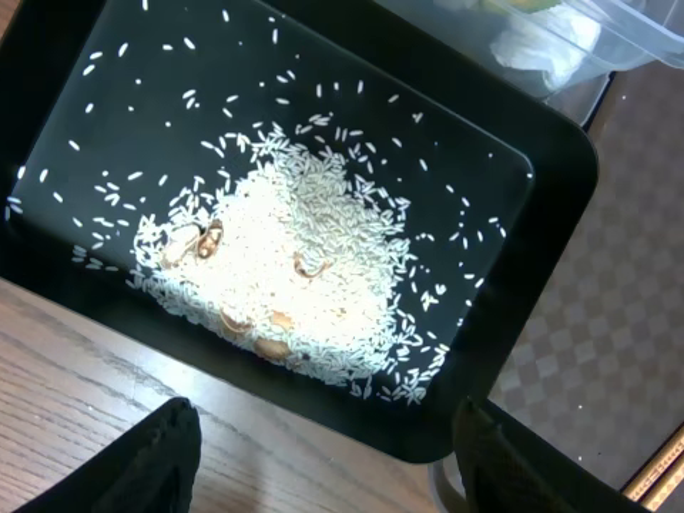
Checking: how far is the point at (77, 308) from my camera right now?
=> ~200 millimeters
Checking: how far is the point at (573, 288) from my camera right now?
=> ~277 millimeters
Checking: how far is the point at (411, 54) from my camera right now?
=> ~232 millimeters
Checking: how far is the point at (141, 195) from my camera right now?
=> ~236 millimeters
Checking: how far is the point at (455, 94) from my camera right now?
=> ~247 millimeters
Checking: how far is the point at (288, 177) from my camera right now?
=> ~246 millimeters
